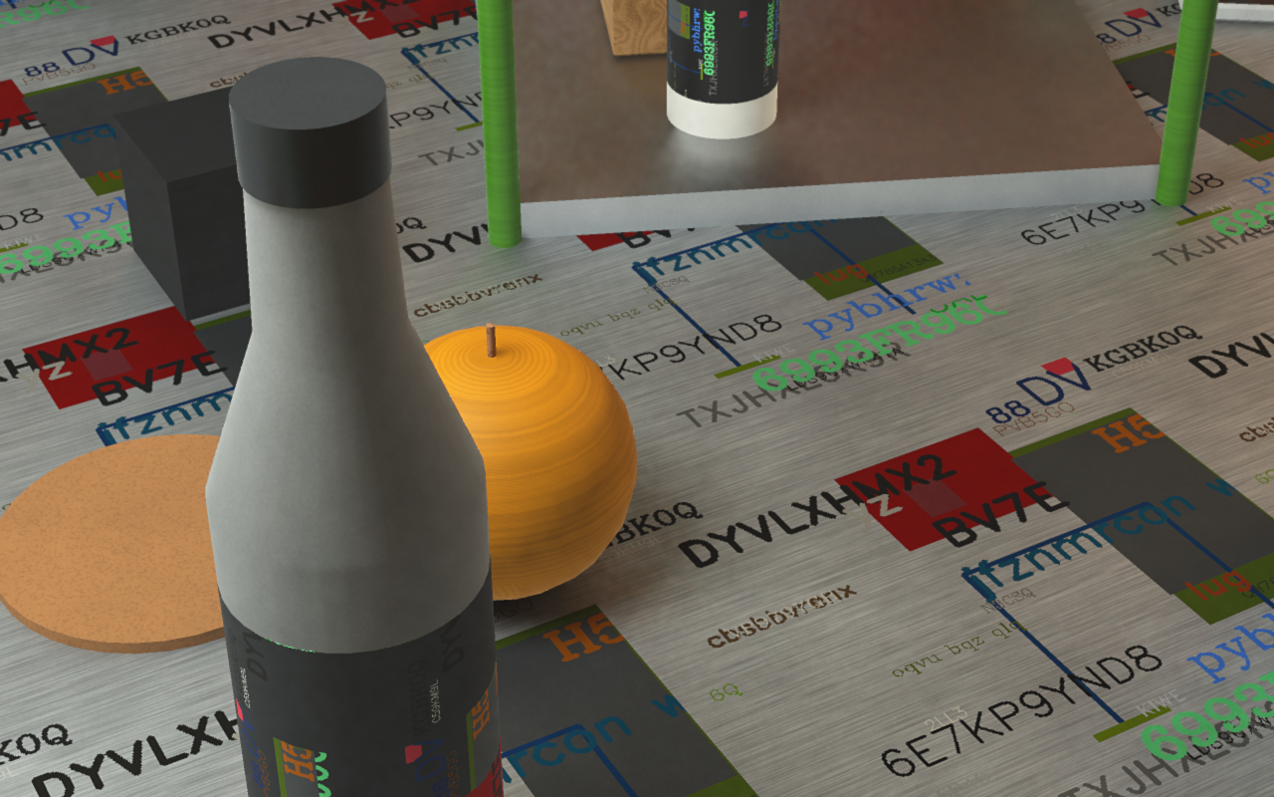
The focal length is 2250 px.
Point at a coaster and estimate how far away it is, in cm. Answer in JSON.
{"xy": [116, 549], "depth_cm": 67.8}
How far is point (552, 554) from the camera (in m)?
0.630
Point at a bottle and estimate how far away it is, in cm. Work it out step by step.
Location: (345, 476)
Edge pixels: (220, 438), (463, 423)
Size in pixels = √((463 − 220)² + (438 − 423)²) = 243 px
Physical size ≈ 5.1 cm
Depth = focal length × physical size / size in pixels = 2250 × 5.1 / 243 = 47.2 cm
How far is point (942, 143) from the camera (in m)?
0.860
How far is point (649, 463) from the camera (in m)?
0.719
